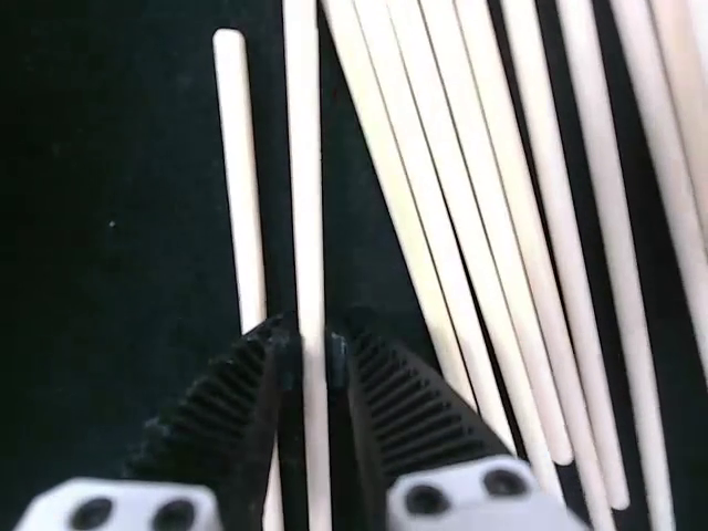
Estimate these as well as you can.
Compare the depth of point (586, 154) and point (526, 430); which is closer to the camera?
point (586, 154)

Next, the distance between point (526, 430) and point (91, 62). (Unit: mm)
131 millimetres

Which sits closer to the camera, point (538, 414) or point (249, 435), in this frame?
point (249, 435)

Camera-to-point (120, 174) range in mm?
107 millimetres

